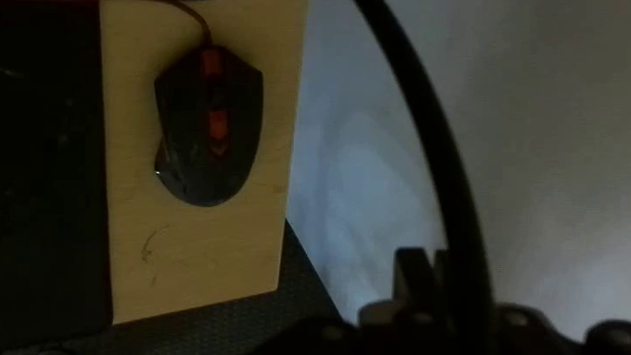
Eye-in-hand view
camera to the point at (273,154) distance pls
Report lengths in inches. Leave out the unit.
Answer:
18.3
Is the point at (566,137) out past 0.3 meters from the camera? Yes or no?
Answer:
yes
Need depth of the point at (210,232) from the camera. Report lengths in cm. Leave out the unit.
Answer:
48.3
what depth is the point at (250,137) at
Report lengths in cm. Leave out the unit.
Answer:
40.6
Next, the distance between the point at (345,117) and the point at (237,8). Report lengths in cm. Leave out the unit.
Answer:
77.0
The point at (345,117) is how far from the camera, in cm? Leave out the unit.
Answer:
115.3
